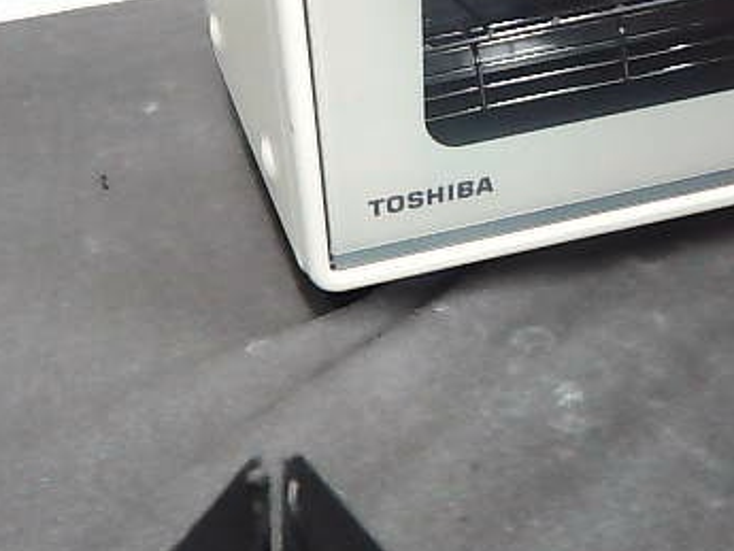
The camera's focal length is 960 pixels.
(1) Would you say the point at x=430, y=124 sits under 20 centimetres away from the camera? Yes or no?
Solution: no
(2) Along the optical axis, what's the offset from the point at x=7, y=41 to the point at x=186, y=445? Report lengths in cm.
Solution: -32.0 centimetres
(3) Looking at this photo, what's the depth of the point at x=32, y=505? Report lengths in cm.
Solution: 28.2 centimetres
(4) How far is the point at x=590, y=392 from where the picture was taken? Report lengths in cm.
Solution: 31.0 centimetres
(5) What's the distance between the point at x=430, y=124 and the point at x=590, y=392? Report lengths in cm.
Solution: 9.7 centimetres
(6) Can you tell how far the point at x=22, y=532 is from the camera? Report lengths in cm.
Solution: 27.3 centimetres
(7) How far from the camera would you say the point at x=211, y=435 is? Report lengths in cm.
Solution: 30.3 centimetres
